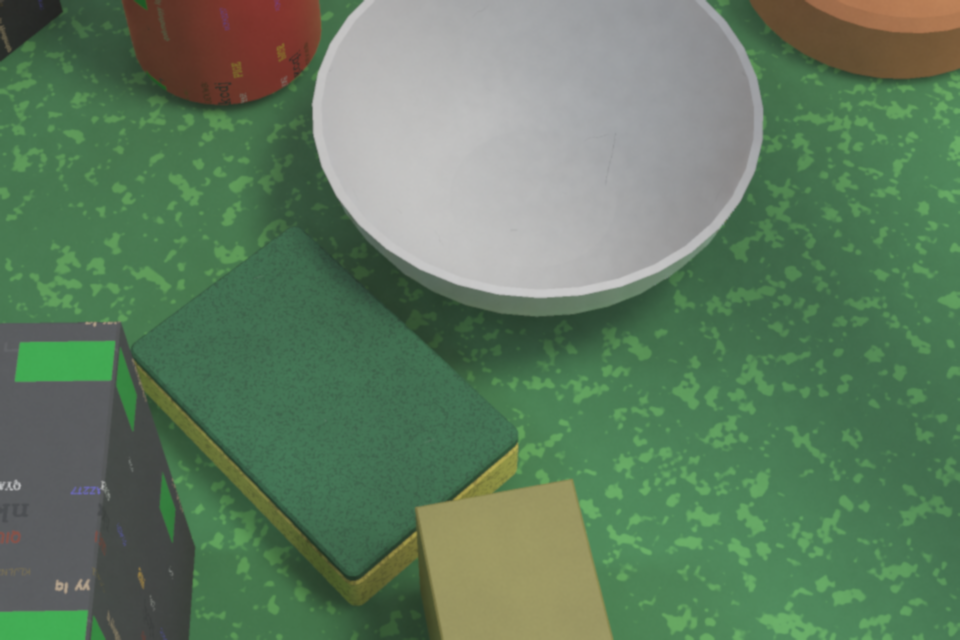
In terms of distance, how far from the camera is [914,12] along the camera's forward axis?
658mm

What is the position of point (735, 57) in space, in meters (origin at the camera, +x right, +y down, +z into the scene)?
(0.090, -0.092, 0.619)

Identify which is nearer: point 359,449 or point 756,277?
point 359,449

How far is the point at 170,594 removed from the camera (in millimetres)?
531

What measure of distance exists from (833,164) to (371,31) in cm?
18.1

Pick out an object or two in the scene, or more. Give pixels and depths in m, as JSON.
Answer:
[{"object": "bowl", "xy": [538, 143], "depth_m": 0.664}]

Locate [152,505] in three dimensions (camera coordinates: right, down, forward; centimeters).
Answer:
(-9.3, 5.3, 50.1)

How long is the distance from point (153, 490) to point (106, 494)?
68 millimetres

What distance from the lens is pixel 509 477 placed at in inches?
23.39

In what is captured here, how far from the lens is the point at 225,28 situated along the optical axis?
633mm

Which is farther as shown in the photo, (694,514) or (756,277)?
(756,277)

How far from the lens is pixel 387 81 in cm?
64.7

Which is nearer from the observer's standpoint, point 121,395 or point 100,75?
point 121,395

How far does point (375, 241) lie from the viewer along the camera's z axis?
580 millimetres

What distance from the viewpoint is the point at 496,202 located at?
2.133ft

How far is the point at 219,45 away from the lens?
641 mm

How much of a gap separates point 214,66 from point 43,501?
26.0 centimetres

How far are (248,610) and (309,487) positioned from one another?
4.6 cm
